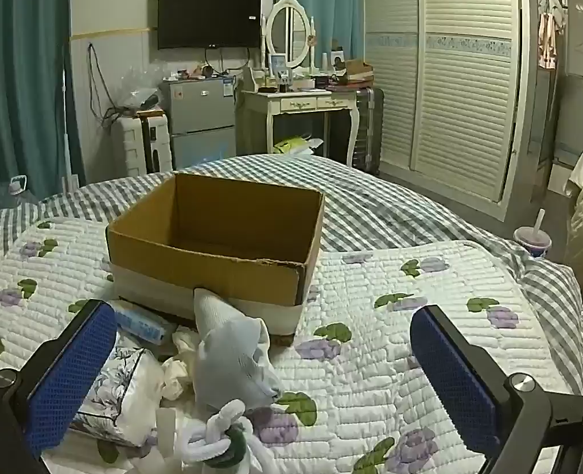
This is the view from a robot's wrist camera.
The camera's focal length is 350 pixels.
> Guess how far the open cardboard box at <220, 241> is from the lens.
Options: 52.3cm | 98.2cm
52.3cm
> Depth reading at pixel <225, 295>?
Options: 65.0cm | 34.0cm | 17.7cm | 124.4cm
34.0cm
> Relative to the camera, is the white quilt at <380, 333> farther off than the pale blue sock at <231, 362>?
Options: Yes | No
Yes
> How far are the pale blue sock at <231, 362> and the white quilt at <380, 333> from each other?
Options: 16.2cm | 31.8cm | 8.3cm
16.2cm
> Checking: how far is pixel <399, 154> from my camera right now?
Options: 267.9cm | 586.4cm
267.9cm
